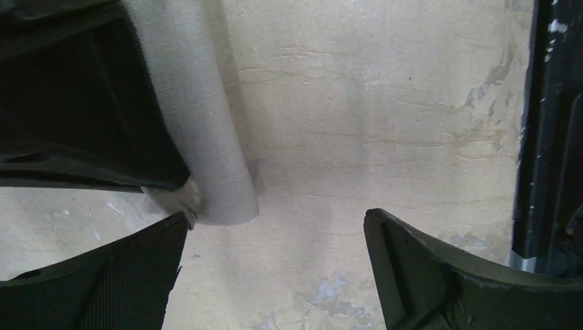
distance point (70, 45) and point (456, 144)
Measure in mm. -> 202
Which is nearer to us in this shot, point (65, 150) or point (344, 306)? -> point (65, 150)
Let me know the depth of point (26, 229). Measure in mm. -> 166
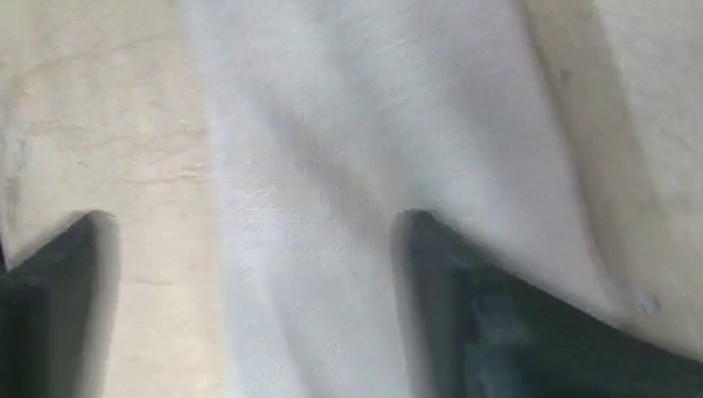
distance point (94, 202) and point (485, 124)
Measure in mm. -> 155
Which is nearer to us in this shot, point (25, 79) or point (471, 25)? -> point (471, 25)
Let me know the depth of point (485, 124). Measure in mm. -> 151
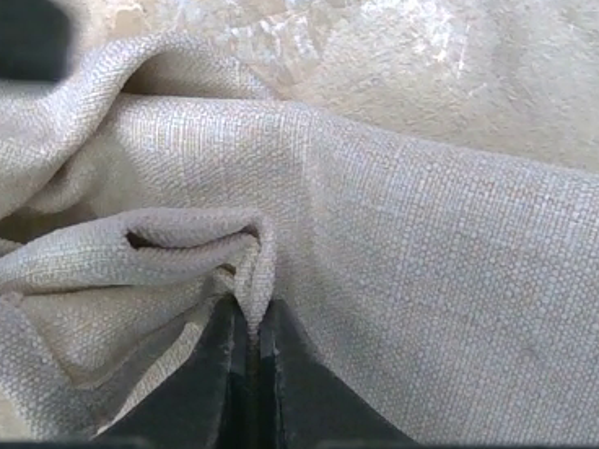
distance point (581, 163) and point (113, 31)
Measure in mm. -> 113
Which is nearer to us in this shot, point (581, 163) or point (113, 31)? -> point (581, 163)
Let me know the depth of point (557, 122). Measure in mm. -> 137
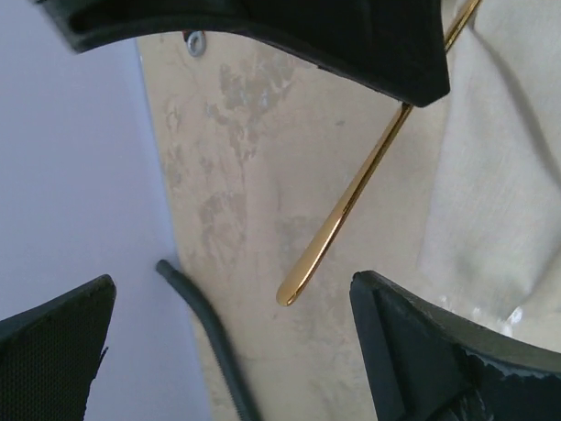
distance point (420, 187) and point (223, 111)
Measure in mm. -> 271
Which is nearer to us in this shot, point (162, 284) or point (255, 207)? -> point (255, 207)
Let me know the depth of point (223, 111). Measure in mm. -> 501
